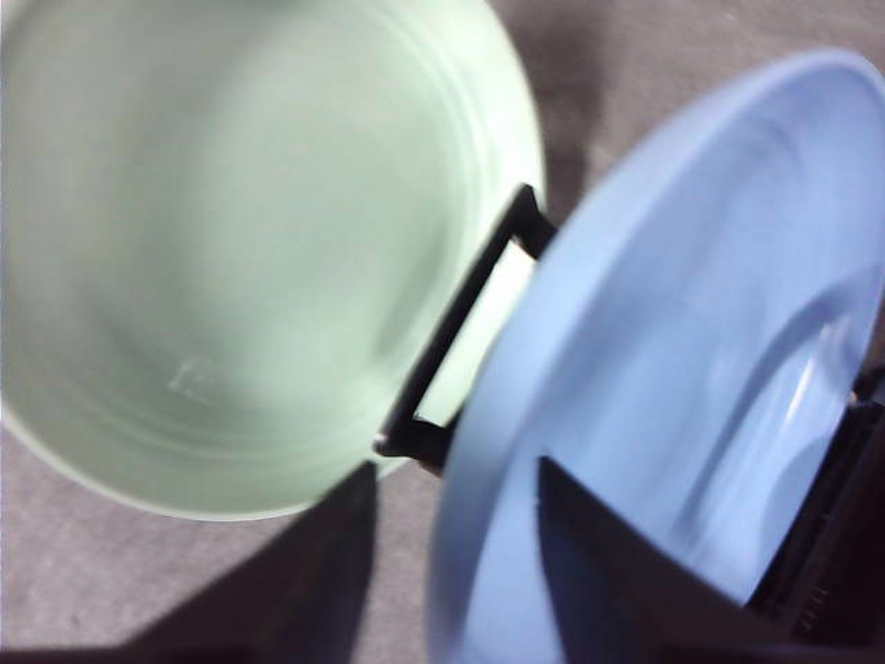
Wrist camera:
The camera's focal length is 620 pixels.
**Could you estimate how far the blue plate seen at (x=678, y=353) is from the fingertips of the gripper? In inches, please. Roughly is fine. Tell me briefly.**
Estimated at 3 inches.

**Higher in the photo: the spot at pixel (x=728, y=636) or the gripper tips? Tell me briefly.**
The gripper tips are higher in the photo.

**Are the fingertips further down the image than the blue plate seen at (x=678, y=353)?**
Yes.

